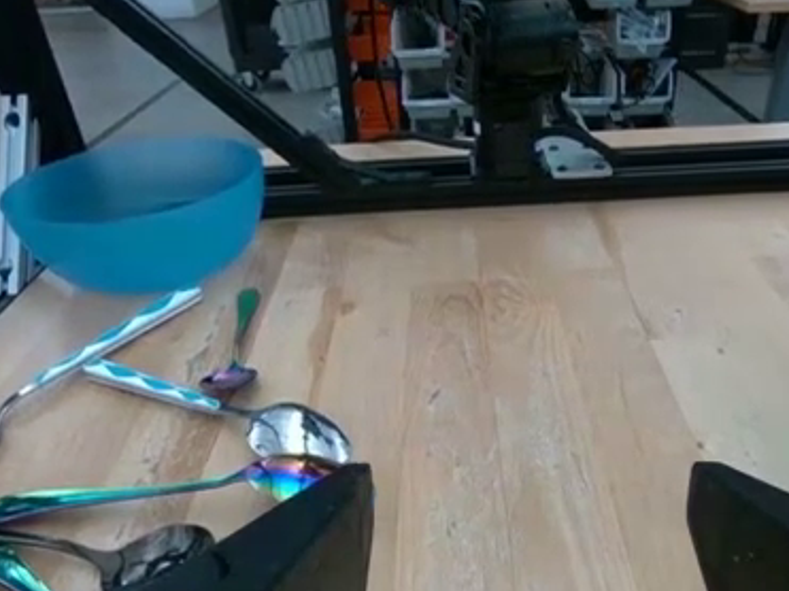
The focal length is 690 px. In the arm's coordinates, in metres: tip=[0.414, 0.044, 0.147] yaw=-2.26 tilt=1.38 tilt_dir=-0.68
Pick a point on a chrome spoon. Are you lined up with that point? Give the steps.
Chrome spoon: pixel (292, 430)
Where the gripper would land if lowered vertically: below the picture
Offset right in the picture ≈ -0.100 m
Offset up in the picture ≈ 0.182 m
Picture right, in the arm's axes = (cos(yaw), sin(yaw)) = (cos(-2.26), sin(-2.26)) = (-0.636, -0.772)
Picture up, in the arm's axes = (-sin(yaw), cos(yaw)) = (0.772, -0.636)
Move = offset right × picture right + offset up × picture up = -0.100 × (-0.636, -0.772) + 0.182 × (0.772, -0.636) = (0.204, -0.039) m
Goal = tip + move = (0.414, 0.044) + (0.204, -0.039) = (0.618, 0.005) m
Length of the move = √(0.204² + (-0.039)²) = 0.208 m
Lined up (within 0.02 m)? 0.208 ≥ 0.02, so no
